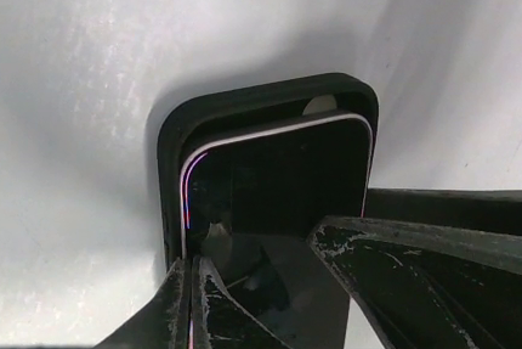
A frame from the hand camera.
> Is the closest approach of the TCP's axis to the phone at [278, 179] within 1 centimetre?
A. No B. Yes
A
